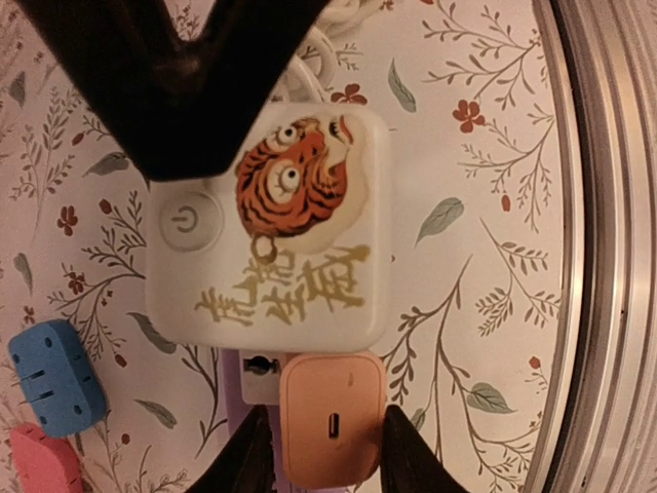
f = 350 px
In the wrist camera view, aligning the jaws with the tiger sticker at pixel (x=302, y=180) takes a move of 1 cm to the left and 7 cm up.
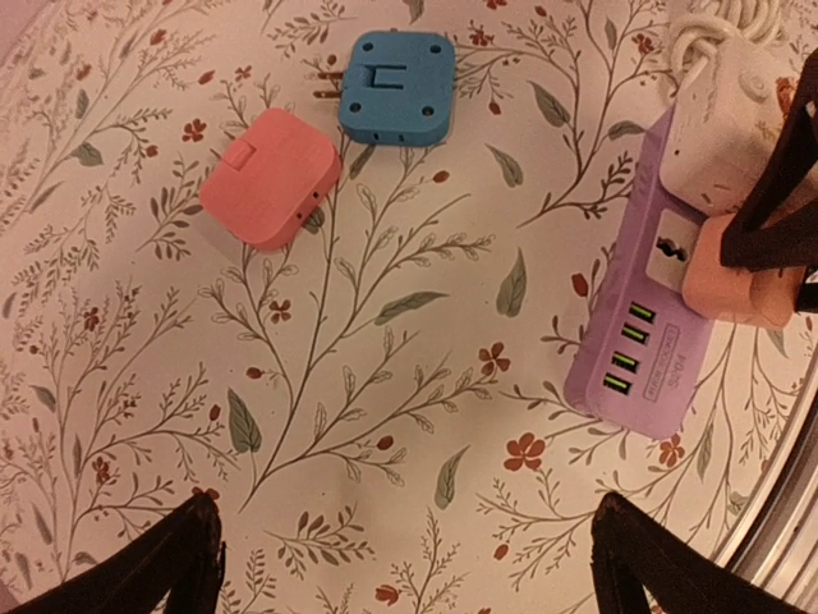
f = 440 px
In the wrist camera view, aligning the jaws with the pink adapter at pixel (x=279, y=169) takes a move of 6 cm to the left and 6 cm up.
